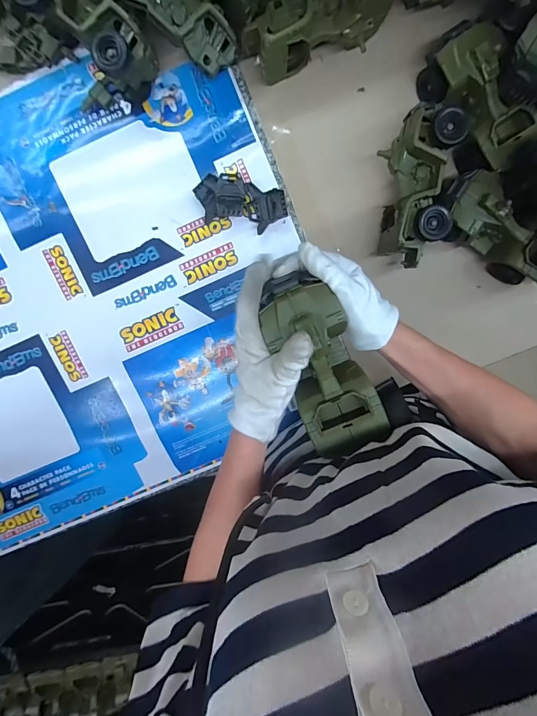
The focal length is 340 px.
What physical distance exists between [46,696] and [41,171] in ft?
3.182

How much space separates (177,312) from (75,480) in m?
0.326

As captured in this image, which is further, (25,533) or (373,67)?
(25,533)

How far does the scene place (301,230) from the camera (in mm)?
505

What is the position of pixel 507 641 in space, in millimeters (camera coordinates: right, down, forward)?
(102, 121, 145)

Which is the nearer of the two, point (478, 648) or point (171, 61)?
point (478, 648)

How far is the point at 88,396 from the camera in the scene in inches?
21.36

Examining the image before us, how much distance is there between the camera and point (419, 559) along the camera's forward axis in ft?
0.603

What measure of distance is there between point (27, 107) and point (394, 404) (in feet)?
2.063

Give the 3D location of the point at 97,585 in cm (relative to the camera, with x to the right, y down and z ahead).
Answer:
(-40.8, 54.2, 81.2)

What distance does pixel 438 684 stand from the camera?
0.467 feet

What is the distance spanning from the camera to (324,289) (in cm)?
32.2

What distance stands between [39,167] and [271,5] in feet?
1.216

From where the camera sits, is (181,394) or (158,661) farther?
(181,394)

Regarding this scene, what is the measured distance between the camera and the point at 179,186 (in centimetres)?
49.6

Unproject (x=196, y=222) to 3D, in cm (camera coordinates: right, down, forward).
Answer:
(-10.6, -20.1, 50.3)

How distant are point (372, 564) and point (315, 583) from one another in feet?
0.111

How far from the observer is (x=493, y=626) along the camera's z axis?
151 mm

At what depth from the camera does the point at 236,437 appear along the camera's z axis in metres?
0.355

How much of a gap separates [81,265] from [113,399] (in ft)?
0.692

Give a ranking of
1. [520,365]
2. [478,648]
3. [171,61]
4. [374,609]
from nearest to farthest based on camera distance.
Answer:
[478,648] < [374,609] < [171,61] < [520,365]

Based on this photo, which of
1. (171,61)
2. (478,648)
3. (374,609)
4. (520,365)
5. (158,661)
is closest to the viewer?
(478,648)

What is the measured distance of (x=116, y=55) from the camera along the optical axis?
40.6 centimetres
